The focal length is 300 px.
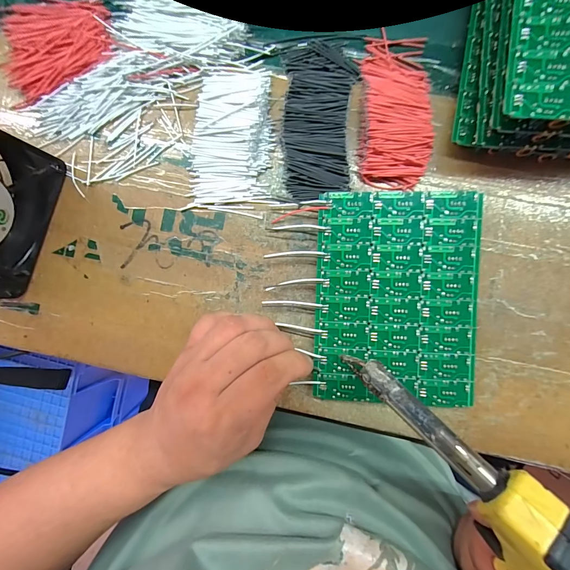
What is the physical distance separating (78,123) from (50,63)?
0.049 m

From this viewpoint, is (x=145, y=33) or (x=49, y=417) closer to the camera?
(x=145, y=33)

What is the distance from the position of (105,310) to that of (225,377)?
139 millimetres

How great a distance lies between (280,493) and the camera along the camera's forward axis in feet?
0.693

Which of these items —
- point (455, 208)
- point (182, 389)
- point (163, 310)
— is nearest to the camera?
point (182, 389)

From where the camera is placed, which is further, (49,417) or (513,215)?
(49,417)

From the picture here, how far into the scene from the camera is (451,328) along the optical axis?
0.220 metres

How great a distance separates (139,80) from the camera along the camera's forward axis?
24.0 centimetres

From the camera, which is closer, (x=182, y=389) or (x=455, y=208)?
(x=182, y=389)

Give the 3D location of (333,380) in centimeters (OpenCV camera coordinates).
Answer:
(3.6, 7.2, 23.0)

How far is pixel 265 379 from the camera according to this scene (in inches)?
7.21

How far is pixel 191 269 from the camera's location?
0.816 ft

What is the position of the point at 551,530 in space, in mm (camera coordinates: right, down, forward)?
(119, 110, 135)

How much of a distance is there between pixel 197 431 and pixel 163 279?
127 mm

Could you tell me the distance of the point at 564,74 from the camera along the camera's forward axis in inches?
6.84

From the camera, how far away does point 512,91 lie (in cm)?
17.6

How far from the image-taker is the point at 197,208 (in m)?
0.246

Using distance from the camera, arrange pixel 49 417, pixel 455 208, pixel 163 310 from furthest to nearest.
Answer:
1. pixel 49 417
2. pixel 163 310
3. pixel 455 208

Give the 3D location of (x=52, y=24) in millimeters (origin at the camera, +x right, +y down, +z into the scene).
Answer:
(-190, -213, 248)

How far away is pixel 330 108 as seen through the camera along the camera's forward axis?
0.745 ft

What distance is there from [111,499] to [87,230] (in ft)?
0.662

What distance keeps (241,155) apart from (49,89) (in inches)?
6.67

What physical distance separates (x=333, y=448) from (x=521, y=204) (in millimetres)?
241
